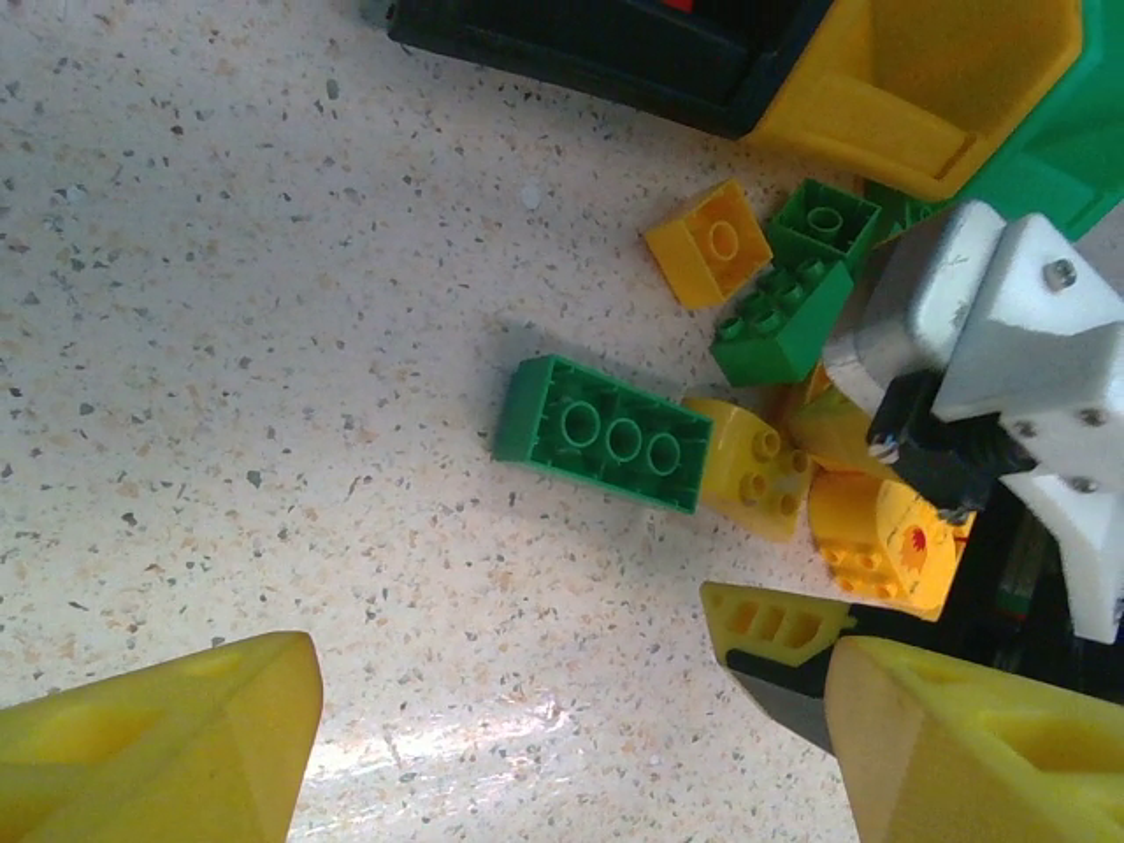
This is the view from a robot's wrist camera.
Relative to the yellow container @ (875, 60), where is the green brick @ (575, 422) along the camera's left/right, up/down and forward/back axes?
Left 13.7 cm; down 16.2 cm; back 10.3 cm.
Relative to the yellow lego @ (712, 246), is the green container @ (1031, 171) on the left or the right in the image?
Right.
Is the green brick @ (575, 422) under 1.4 cm wide? Yes or no?
No.
